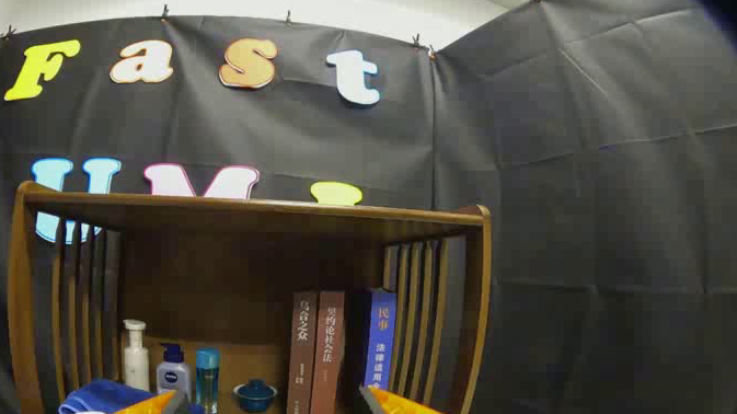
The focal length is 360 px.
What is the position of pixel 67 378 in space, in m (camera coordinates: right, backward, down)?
(-0.415, -0.316, 0.278)

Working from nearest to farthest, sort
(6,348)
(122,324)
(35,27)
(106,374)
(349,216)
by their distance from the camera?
(349,216)
(106,374)
(122,324)
(6,348)
(35,27)

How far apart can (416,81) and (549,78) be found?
1.772 ft

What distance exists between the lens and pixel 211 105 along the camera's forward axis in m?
1.013

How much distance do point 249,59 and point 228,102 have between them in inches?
8.75

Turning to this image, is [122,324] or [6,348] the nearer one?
[122,324]

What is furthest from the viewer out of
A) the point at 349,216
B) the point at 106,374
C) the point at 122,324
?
the point at 122,324

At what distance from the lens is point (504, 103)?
1.082m

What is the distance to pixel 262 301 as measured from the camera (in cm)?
63.3

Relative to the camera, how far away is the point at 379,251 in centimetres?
72.3

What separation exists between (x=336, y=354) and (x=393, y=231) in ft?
0.752

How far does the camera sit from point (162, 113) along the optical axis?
95.6 centimetres

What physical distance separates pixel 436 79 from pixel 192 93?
0.907 m

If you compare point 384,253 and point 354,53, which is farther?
point 354,53

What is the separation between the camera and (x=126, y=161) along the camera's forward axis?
88.6 cm

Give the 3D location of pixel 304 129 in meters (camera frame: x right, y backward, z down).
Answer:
(-0.189, -1.096, -0.281)

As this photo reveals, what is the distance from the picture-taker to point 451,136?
48.14 inches

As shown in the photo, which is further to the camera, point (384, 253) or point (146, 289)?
point (384, 253)

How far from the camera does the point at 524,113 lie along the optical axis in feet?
3.313

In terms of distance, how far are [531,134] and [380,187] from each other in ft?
1.705

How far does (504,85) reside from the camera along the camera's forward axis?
3.565 ft

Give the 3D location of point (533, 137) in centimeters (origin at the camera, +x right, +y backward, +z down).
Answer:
(50.2, -97.0, -24.3)

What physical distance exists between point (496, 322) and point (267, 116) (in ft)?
3.208
